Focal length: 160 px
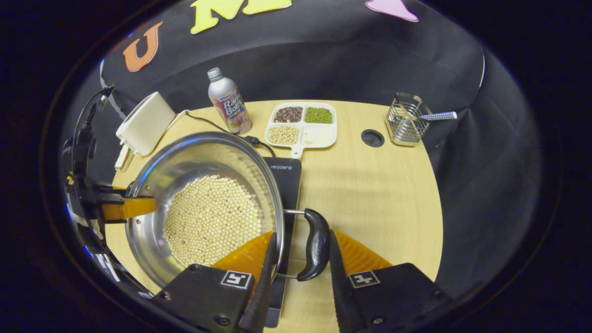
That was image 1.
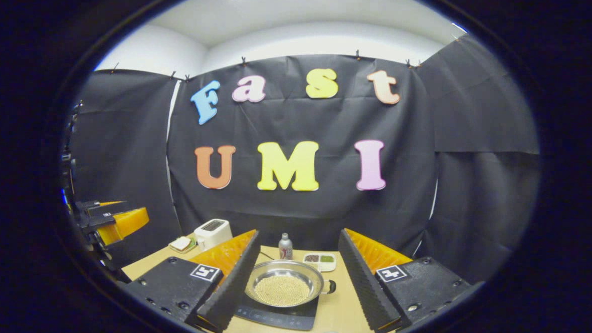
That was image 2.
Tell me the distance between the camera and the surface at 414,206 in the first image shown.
approximately 0.236m
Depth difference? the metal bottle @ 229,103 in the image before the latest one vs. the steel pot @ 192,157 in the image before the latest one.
approximately 0.086m
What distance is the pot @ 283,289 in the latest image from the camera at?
approximately 0.422m
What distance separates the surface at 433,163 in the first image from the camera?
approximately 0.662m
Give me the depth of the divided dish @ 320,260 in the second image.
approximately 0.669m
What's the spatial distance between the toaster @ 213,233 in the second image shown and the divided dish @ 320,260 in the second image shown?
approximately 0.552m
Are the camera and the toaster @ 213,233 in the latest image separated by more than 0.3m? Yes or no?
yes
